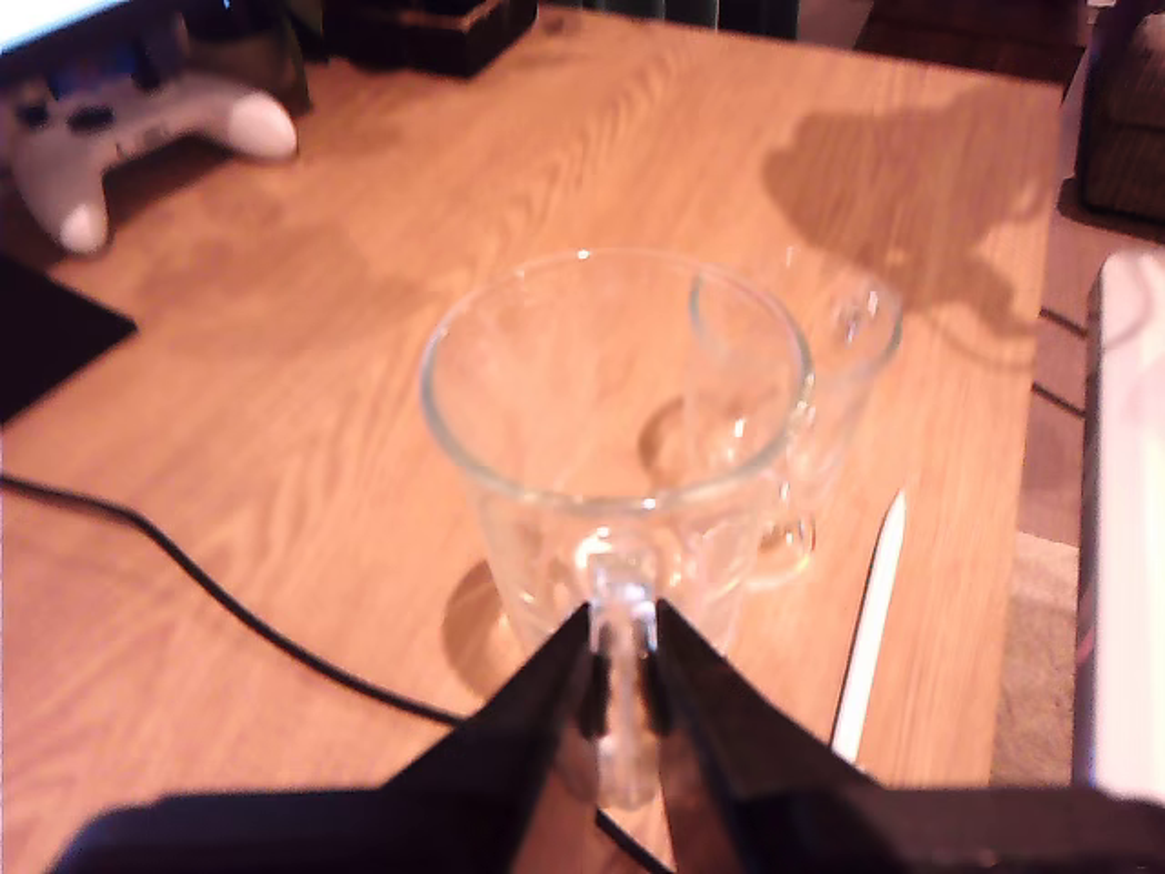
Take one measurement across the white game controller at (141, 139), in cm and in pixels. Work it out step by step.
True size ≈ 14.2 cm
Endpoints: (23, 196), (249, 87)
Size in the image = √((249 - 23)² + (196 - 87)²) = 251 px
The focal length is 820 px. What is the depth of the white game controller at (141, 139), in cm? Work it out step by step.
Distance from the camera = focal length × true size / size in the image = 820 × 14.2 / 251 = 46.4 cm
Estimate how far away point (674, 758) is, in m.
0.10
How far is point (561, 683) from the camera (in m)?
0.10
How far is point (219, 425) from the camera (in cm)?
37.1
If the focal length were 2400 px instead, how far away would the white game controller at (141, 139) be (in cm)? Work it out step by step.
Distance from the camera = focal length × true size / size in the image = 2400 × 14.2 / 251 = 135.8 cm
